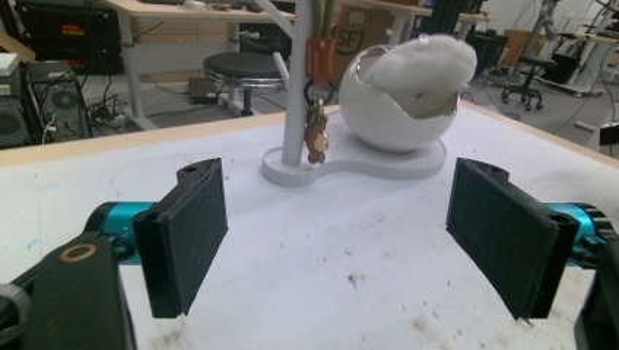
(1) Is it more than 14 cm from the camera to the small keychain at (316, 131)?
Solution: yes
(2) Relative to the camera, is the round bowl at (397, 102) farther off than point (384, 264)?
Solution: yes
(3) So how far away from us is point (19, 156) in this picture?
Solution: Around 29.2 cm.
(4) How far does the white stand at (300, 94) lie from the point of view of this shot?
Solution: 28.5 cm, roughly.
